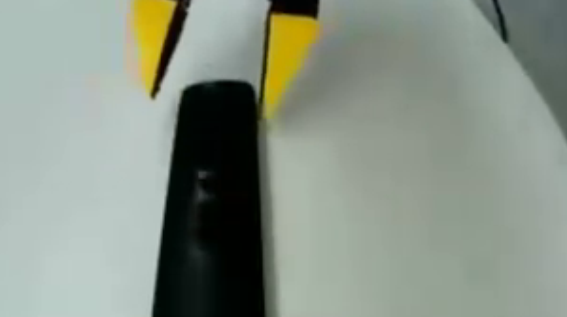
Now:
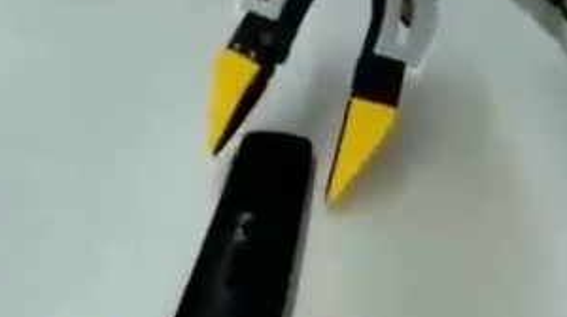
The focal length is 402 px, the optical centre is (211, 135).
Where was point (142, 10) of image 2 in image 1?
out of view
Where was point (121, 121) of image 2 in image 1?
out of view
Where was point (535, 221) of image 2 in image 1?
[301, 164]
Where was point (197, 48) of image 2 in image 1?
[7, 25]
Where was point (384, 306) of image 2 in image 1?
[62, 259]
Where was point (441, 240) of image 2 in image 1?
[150, 191]
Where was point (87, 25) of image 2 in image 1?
out of view
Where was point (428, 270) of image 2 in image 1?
[121, 224]
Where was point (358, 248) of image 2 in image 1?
[56, 201]
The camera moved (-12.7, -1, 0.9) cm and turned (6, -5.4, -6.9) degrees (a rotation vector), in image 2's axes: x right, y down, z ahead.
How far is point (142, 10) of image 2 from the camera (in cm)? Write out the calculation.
Match in image 1: out of view, so can't triangulate
Depth: about 40.7 cm
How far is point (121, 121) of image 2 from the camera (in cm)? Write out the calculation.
Match in image 1: out of view, so can't triangulate
Depth: about 25.2 cm
